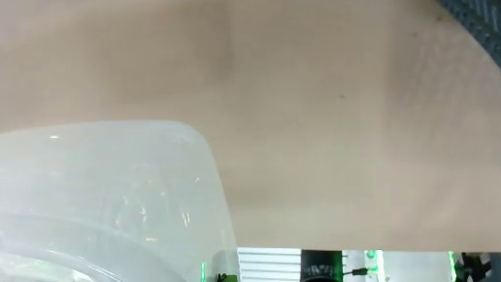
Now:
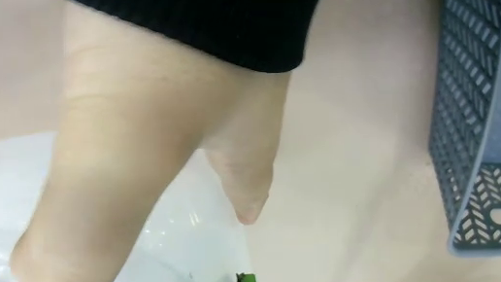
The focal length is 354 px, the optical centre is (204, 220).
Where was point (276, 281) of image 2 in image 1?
[235, 225]
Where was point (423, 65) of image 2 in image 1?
out of view
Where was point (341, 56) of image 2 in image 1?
out of view
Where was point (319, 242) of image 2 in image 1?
[291, 155]
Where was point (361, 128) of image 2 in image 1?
out of view
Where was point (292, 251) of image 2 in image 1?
[253, 172]
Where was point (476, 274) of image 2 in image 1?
out of view
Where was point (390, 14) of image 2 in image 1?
out of view
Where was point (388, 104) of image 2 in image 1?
out of view
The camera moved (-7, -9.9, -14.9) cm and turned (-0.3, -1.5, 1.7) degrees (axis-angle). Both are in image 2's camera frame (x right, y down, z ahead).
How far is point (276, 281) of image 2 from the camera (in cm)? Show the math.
Same point in image 1: (235, 225)
Lens distortion: small
Without the rotation = (235, 225) rotated by (0.3, 1.5, -1.7) degrees = (244, 222)
Parallax in y = 222 - 281 = -59 px
Pixels from centre = 222 - 220 = 2 px
Depth = (focal length * move down - pixels from centre * move ahead) / parallax = (354 * (-9.9) - 2 * (-14.9)) / (-59) = (-3504.6 - (-29.8)) / (-59) = -3474.8 / (-59) = 58.9 cm
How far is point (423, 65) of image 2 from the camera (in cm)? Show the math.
Same point in image 1: out of view, so can't triangulate
Depth ~ 26.2 cm
